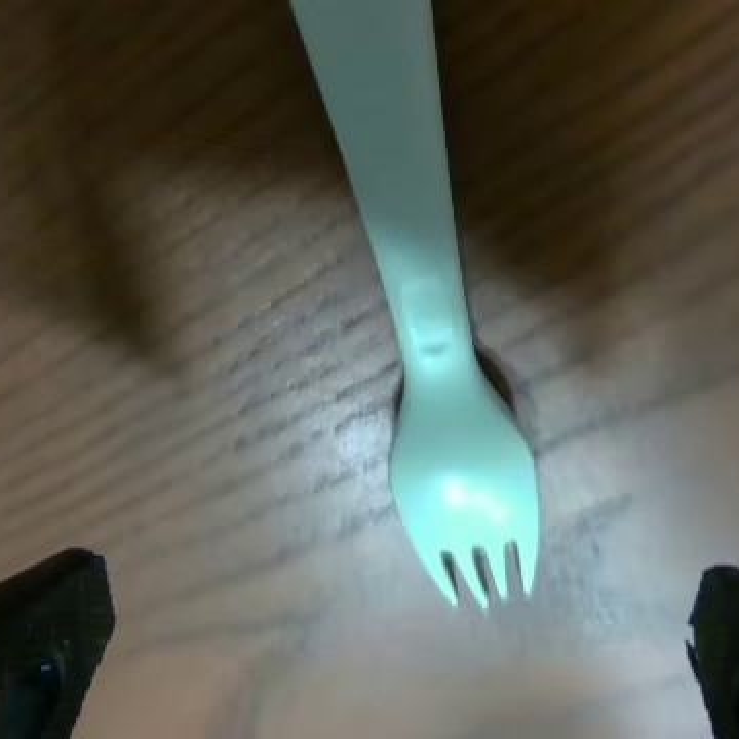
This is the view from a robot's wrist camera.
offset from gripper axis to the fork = right by 0.5 in, up by 0.1 in
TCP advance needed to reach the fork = 1.1 in
